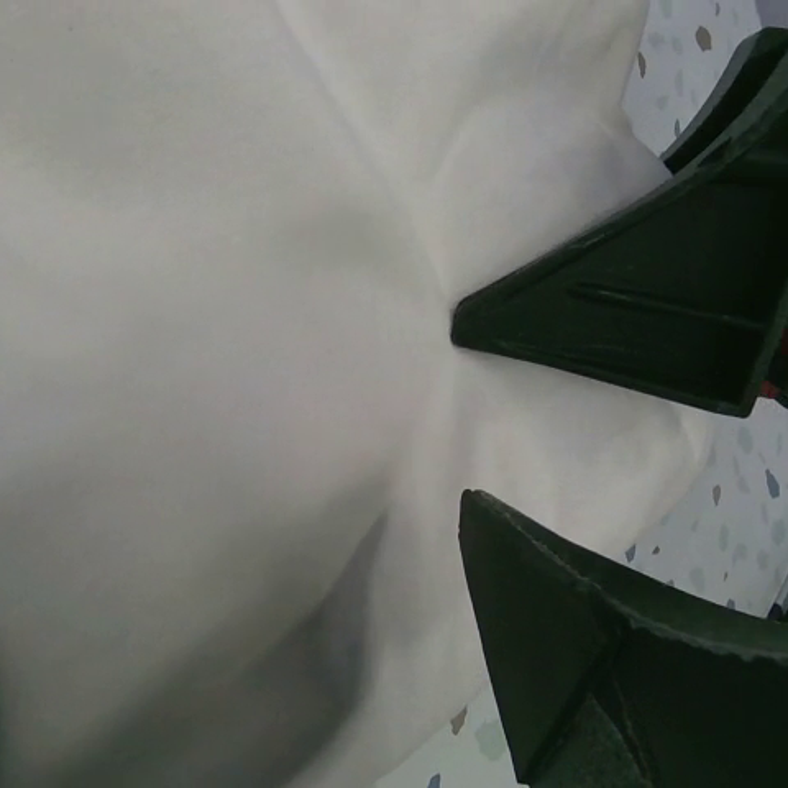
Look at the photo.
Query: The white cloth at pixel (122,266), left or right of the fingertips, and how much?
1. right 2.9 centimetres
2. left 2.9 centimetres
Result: 2
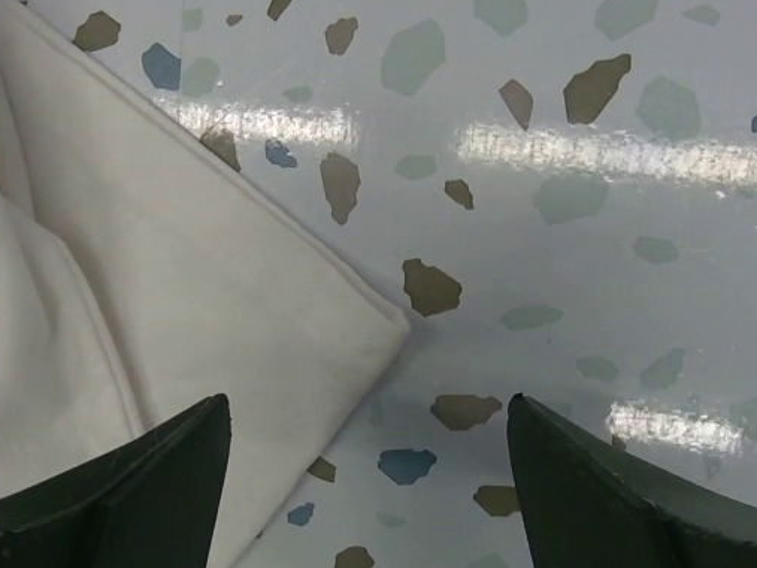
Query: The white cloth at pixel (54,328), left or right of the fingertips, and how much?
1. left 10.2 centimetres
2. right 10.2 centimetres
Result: 1
